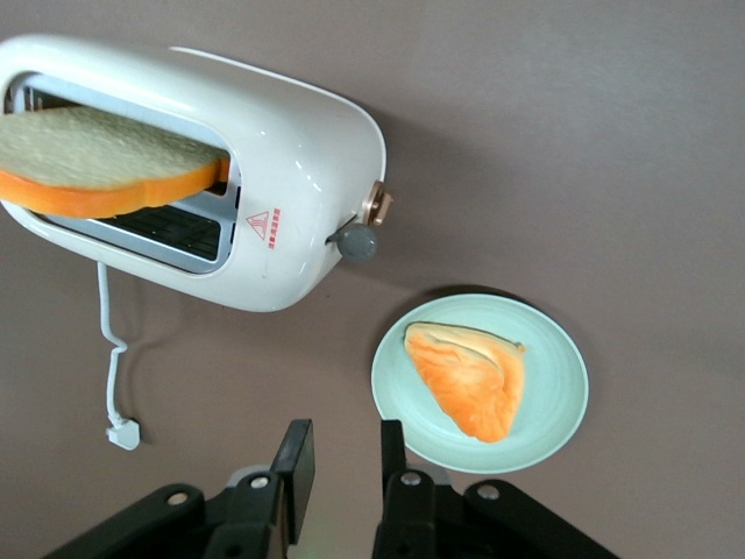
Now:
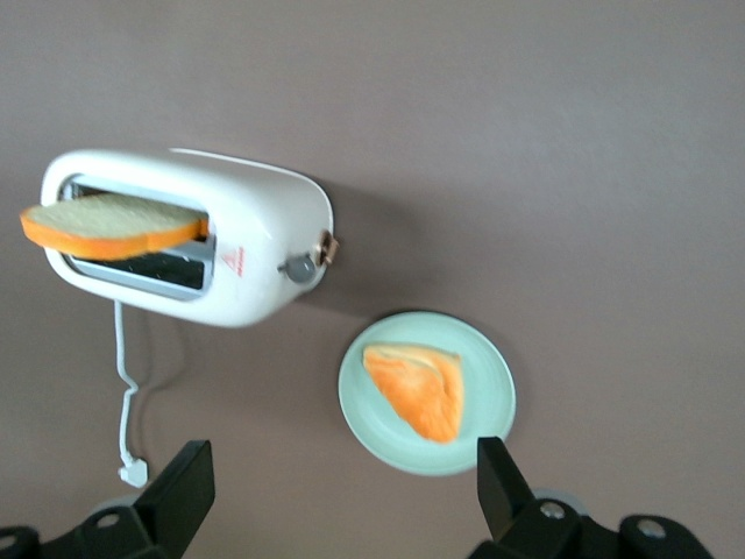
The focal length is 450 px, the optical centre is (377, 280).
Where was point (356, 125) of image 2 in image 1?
[430, 35]
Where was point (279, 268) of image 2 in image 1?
[328, 240]
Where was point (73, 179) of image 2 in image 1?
[28, 81]
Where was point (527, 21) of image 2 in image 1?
out of view
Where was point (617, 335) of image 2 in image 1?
[724, 341]
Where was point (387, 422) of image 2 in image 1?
[423, 410]
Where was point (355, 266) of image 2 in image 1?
[406, 226]
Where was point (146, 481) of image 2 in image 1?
[138, 443]
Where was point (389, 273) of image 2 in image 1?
[449, 239]
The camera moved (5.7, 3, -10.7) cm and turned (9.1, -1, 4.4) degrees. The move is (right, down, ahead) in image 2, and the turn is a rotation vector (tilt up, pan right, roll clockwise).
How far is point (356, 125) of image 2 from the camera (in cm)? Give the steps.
Same point in image 1: (430, 35)
Lens distortion: small
Without the rotation = (430, 35) rotated by (-9.1, 1, -4.4) degrees = (419, 117)
Shift in x = 419 - 356 = 63 px
Pixels from centre = 419 - 377 = 42 px
Depth = (focal length × move right - pixels from centre × move ahead) / shift = (450 × 5.7 - 42 × (-10.7)) / 63 = (2565 - (-449.4)) / 63 = 3014.4 / 63 = 47.8 cm
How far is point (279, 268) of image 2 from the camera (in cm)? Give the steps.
Same point in image 1: (328, 240)
Lens distortion: small
Without the rotation = (328, 240) rotated by (-9.1, 1, -4.4) degrees = (336, 315)
Shift in x = 336 - 279 = 57 px
Pixels from centre = 336 - 377 = -41 px
Depth = (focal length × move right - pixels from centre × move ahead) / shift = (450 × 5.7 - (-41) × (-10.7)) / 57 = (2565 - 438.7) / 57 = 2126.3 / 57 = 37.3 cm
